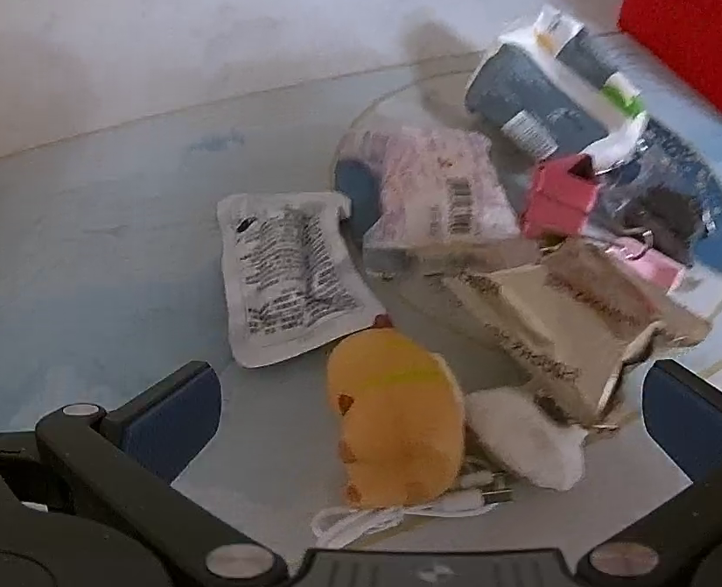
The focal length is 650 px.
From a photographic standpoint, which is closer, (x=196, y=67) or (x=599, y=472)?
(x=599, y=472)

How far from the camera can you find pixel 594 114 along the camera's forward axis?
0.34m

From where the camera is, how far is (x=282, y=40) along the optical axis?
18.54 inches

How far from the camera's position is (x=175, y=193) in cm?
36.1

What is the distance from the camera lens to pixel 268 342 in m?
0.29

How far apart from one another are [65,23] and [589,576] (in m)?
0.57

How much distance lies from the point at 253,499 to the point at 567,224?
190 millimetres

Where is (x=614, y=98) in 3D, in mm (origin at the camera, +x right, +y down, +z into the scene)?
(140, -107, 336)

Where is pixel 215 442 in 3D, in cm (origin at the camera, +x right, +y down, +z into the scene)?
(-6.1, 6.2, 26.8)

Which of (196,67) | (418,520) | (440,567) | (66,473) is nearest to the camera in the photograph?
(440,567)

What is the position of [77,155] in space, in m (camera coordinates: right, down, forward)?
(-0.179, -0.081, 0.381)

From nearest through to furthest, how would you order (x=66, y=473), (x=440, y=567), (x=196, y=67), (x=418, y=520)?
(x=440, y=567) → (x=66, y=473) → (x=418, y=520) → (x=196, y=67)

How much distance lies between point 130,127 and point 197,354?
0.18 m

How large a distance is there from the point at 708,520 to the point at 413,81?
0.41m

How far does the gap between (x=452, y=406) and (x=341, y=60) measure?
0.31 metres

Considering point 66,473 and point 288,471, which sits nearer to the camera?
point 66,473

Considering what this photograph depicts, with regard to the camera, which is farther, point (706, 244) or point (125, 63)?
point (125, 63)

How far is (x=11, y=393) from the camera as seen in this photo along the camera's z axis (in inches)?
10.84

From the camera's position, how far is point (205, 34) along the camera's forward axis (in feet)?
1.56

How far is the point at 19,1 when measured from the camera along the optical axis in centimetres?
52.0

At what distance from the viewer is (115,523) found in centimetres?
7.6

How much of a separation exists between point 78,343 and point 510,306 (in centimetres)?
19.9

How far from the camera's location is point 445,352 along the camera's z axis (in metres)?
0.30
